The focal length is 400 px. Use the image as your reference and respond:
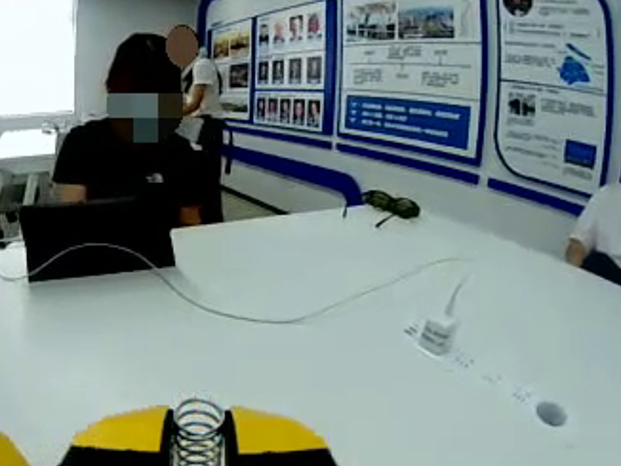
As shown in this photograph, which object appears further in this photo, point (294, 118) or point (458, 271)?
point (294, 118)

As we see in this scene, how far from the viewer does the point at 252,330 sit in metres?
0.45

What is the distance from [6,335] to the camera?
0.34 meters

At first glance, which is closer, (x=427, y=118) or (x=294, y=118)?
(x=427, y=118)

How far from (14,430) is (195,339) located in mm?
218

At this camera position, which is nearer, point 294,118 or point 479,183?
point 479,183

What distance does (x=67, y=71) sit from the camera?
3612 millimetres

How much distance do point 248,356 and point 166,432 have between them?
329mm

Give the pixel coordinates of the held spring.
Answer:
(197, 451)

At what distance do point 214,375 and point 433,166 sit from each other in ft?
7.42

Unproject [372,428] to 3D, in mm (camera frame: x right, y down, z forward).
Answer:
(62, 167, 318)

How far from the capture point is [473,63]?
6.585 ft

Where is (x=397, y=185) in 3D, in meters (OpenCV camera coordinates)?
(0.588, -0.307, 2.633)

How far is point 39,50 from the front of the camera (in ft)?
10.86

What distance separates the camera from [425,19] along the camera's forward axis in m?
2.16

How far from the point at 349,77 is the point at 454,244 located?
220.9cm

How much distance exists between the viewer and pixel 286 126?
3.40 m

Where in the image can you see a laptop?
[101, 234]

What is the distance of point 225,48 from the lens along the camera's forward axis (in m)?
3.99
